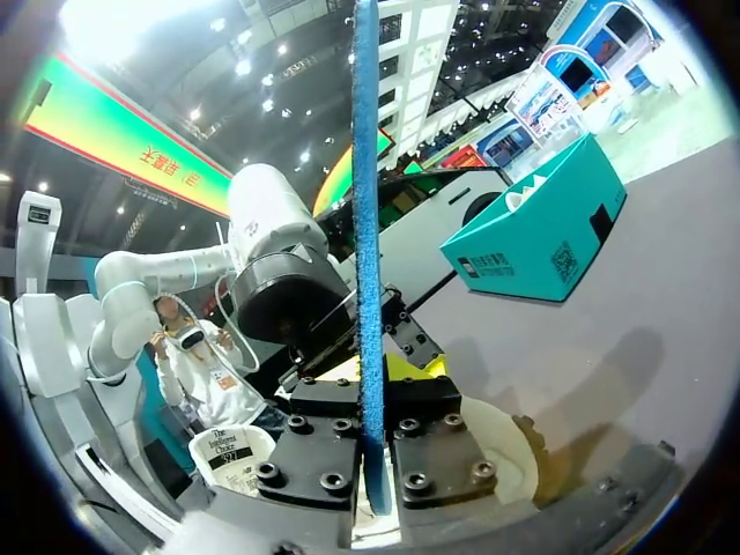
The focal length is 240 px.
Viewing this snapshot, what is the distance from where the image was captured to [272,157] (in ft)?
19.19

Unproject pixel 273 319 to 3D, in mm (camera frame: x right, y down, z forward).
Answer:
(-71, 37, 158)

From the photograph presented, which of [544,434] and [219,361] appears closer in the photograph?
[544,434]

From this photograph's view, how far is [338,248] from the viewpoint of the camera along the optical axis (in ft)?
9.21

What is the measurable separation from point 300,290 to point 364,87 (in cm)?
12.7

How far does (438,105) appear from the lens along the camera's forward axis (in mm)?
6870

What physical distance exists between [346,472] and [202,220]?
24.517ft

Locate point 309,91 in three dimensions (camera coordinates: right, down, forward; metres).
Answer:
(-1.691, -4.453, 4.941)

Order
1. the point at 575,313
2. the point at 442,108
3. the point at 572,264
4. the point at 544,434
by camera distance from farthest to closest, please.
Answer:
1. the point at 442,108
2. the point at 572,264
3. the point at 575,313
4. the point at 544,434

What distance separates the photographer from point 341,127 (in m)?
6.49

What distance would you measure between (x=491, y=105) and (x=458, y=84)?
1.39 meters

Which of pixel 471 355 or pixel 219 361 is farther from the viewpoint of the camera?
pixel 219 361

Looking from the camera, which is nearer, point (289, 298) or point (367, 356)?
point (367, 356)

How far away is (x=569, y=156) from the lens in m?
0.26

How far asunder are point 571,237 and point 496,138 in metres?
8.18

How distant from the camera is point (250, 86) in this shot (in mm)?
3979

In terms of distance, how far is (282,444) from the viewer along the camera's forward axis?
0.179 feet

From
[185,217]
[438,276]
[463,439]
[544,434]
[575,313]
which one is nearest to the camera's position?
[463,439]

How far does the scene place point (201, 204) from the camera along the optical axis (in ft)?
16.57

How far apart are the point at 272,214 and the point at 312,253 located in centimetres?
6.5

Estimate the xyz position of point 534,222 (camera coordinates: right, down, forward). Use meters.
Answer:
(0.195, -0.054, 0.252)

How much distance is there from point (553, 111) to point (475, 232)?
7328mm

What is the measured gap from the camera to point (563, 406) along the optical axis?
5.20 inches
